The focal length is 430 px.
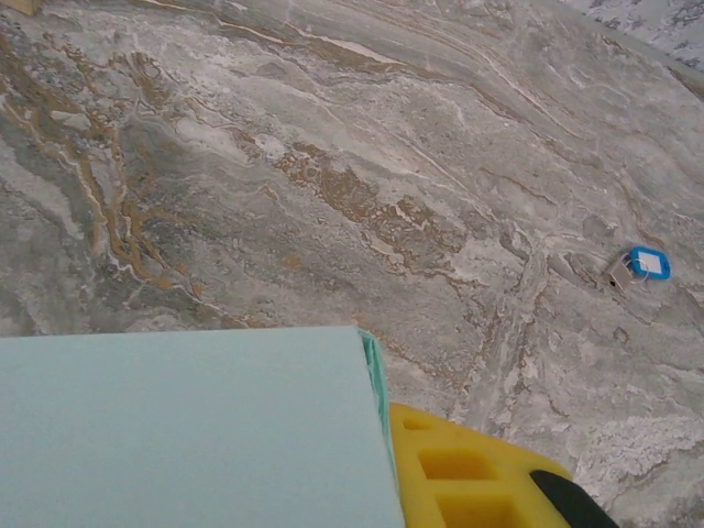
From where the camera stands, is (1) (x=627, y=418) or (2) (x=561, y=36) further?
(2) (x=561, y=36)

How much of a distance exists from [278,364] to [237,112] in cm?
19.3

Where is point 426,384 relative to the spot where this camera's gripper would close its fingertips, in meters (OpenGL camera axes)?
(0.039, -0.031, -0.143)

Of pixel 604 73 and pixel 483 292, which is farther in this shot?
pixel 604 73

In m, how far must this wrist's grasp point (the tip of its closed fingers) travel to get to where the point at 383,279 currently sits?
0.151

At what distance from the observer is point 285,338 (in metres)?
0.079

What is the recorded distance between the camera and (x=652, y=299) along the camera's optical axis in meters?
0.320

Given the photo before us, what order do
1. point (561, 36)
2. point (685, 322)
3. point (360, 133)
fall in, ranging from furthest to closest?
point (561, 36) → point (685, 322) → point (360, 133)

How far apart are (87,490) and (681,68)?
0.544m

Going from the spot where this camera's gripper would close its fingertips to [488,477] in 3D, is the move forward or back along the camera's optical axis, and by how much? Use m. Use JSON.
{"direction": "back", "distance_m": 0.025}

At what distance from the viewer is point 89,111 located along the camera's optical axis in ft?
0.670

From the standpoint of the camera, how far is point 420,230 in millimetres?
258

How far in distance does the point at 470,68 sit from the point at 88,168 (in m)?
0.251

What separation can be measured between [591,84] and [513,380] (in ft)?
0.847

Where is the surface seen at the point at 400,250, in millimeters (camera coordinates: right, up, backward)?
(28, 8, -250)

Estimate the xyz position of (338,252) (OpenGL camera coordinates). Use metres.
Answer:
(-0.008, 0.007, -0.235)

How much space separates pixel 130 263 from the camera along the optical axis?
19.6cm

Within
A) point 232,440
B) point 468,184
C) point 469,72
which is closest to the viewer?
point 232,440

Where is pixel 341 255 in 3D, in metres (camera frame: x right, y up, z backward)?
(-0.007, 0.005, -0.235)

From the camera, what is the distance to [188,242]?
0.208 m

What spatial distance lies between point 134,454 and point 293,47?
0.820 ft

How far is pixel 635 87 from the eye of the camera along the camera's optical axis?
14.73 inches

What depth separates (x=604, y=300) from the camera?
0.301 meters

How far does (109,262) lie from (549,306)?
25.7 cm

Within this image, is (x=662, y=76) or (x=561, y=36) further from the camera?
(x=662, y=76)

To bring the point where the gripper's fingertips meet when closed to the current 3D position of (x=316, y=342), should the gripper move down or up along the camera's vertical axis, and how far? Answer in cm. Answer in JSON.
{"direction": "up", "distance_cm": 2.1}

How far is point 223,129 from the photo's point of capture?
0.227 metres
